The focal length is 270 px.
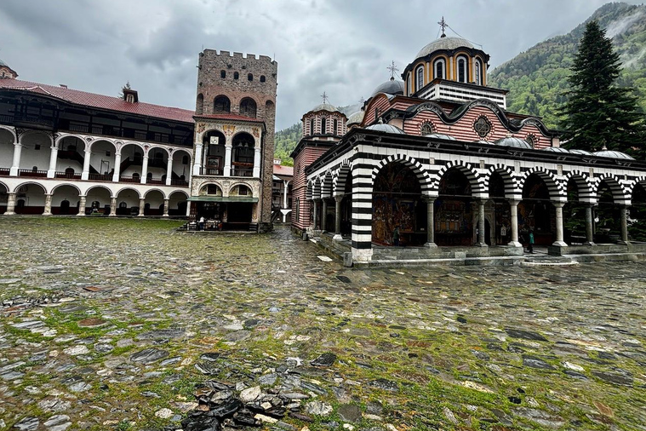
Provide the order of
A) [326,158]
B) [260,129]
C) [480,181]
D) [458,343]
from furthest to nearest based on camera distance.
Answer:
[260,129] > [326,158] > [480,181] > [458,343]

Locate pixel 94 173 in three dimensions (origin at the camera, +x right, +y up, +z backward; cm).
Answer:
(-2529, 466, -3017)

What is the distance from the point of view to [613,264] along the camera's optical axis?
12.2m

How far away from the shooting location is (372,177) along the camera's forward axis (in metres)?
10.7

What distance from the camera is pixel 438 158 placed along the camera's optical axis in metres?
11.8

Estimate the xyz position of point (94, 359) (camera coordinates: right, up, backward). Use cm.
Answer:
(-261, -164, -312)

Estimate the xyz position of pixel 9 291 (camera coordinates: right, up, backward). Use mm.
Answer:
(-6032, -1466, -5258)

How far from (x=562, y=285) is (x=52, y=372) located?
10947mm

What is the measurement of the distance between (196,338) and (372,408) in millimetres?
2556

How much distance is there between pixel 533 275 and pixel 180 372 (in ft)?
35.7

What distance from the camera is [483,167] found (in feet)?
40.6

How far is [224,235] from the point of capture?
2022cm

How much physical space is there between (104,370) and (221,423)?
5.40ft

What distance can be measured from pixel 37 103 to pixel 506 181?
40607 millimetres

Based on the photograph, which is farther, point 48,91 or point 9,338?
point 48,91

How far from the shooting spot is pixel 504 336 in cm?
425

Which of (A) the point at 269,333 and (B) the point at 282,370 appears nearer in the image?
(B) the point at 282,370

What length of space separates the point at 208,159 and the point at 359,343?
2825cm

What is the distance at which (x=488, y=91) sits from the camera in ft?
63.9

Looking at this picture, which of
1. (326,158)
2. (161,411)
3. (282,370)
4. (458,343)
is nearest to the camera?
(161,411)

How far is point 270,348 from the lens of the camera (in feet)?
11.8

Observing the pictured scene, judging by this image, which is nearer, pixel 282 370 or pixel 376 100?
pixel 282 370

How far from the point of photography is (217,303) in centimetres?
528
